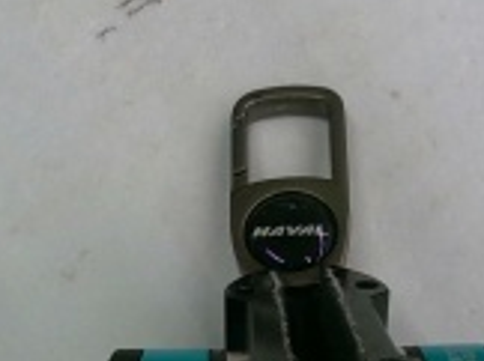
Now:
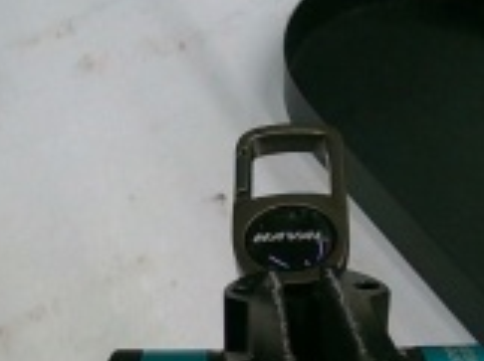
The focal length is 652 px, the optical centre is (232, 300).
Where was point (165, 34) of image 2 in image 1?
out of view
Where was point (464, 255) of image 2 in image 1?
out of view
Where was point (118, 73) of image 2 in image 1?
out of view
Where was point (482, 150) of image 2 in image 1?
out of view
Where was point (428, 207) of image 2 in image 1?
out of view
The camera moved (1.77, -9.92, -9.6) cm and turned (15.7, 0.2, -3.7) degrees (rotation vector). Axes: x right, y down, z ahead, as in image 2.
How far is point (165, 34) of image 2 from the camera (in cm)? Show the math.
Same point in image 1: out of view, so can't triangulate
Depth ≈ 37.6 cm
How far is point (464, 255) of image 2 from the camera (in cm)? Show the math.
Same point in image 1: out of view, so can't triangulate
Depth ≈ 28.9 cm
